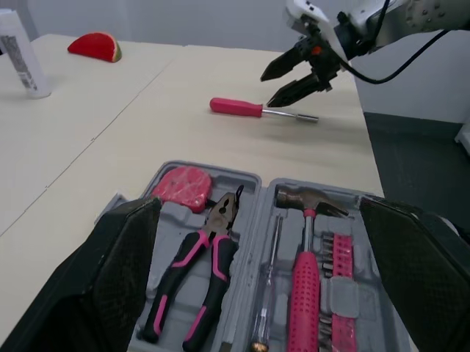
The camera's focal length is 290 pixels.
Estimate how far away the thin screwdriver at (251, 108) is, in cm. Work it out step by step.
Actual span ≈ 16.9 cm
Edges: (209, 103), (318, 118)
Span in pixels = √((318 - 209)² + (118 - 103)²) = 110 px
Depth = focal length · actual span / span in pixels = 290 · 16.9 / 110 = 44.6 cm
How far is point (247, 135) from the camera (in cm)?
41.8
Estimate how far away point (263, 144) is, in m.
0.403
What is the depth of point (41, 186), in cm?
33.8
